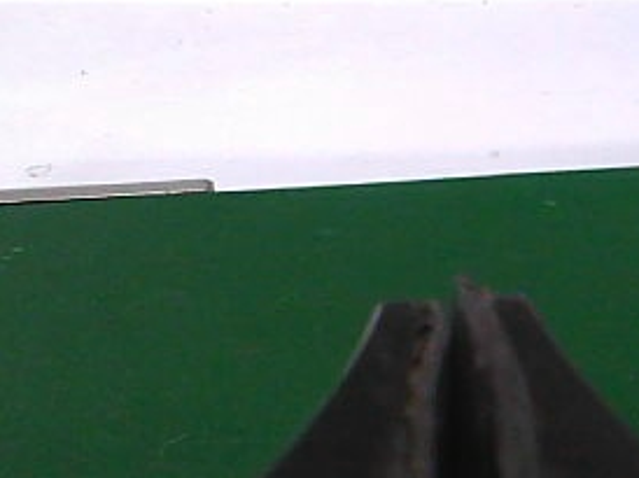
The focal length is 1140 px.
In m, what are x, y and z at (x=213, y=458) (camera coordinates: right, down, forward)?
(-0.027, 0.056, 0.311)

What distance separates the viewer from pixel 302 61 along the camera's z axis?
1.624 feet

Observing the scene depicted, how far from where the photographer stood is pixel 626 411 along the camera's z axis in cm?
31.3

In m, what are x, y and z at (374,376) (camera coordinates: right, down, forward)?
(0.005, 0.012, 0.099)

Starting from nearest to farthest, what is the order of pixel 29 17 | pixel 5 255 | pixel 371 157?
pixel 5 255, pixel 371 157, pixel 29 17

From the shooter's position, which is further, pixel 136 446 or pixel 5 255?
pixel 5 255

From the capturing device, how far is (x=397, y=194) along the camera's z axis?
14.22 inches

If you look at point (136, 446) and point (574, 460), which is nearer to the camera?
point (574, 460)

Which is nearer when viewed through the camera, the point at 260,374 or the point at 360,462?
the point at 360,462

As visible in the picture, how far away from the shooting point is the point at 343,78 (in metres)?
0.489

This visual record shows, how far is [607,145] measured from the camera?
1.515ft

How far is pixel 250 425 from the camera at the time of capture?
316 mm

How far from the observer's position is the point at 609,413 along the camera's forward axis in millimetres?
91

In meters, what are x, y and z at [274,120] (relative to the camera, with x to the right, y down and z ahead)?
(-0.019, -0.049, 0.474)

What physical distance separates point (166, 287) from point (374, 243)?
0.204ft

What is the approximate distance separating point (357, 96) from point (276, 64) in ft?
0.132

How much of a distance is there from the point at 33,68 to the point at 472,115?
0.610 feet

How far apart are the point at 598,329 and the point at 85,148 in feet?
0.755

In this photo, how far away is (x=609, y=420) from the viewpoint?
9.0 centimetres

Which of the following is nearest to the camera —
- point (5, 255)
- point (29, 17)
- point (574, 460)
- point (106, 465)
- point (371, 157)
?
point (574, 460)

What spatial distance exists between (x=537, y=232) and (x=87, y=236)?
0.136 meters

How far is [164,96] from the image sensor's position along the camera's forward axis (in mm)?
483
